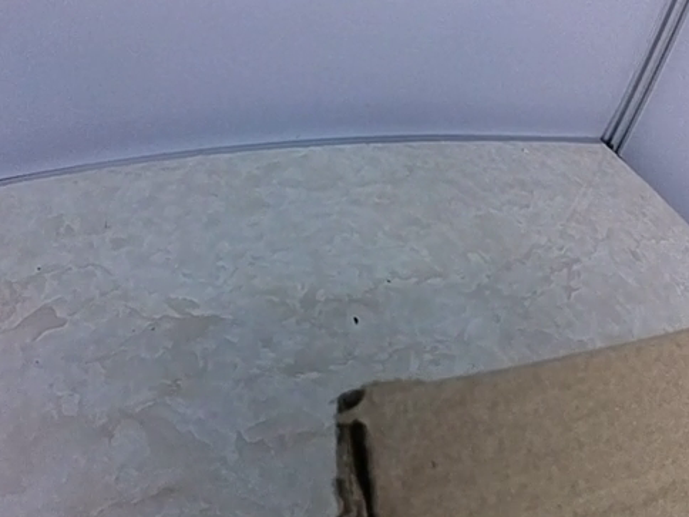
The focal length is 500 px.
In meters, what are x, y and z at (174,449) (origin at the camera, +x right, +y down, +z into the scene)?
(-0.106, 0.115, 0.283)

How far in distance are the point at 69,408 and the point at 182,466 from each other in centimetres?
8.9

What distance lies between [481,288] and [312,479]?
229 millimetres

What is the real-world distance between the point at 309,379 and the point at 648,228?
1.596 ft

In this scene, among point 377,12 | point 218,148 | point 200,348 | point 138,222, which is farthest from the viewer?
point 218,148

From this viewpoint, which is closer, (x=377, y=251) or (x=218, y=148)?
(x=377, y=251)

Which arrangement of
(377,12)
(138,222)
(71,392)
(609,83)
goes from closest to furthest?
(71,392)
(138,222)
(377,12)
(609,83)

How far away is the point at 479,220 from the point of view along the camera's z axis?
504 millimetres

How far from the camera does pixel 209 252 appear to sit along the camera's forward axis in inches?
16.16

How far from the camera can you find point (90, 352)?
0.321 meters

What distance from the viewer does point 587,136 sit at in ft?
2.499

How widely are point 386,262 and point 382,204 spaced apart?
8.4 cm

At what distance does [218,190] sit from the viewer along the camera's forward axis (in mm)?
471

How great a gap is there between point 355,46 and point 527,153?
0.911 feet

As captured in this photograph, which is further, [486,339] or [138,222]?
[138,222]

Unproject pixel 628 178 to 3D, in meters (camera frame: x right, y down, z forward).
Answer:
(0.416, -0.123, 0.655)

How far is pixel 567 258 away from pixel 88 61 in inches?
20.49

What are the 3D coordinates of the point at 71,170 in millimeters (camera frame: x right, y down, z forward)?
(-286, -94, 471)

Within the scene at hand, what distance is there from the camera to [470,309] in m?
0.408

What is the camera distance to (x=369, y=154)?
1.837 feet

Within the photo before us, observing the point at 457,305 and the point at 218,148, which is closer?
the point at 457,305

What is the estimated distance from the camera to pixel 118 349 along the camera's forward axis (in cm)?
32.7

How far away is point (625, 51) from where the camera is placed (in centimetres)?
65.4
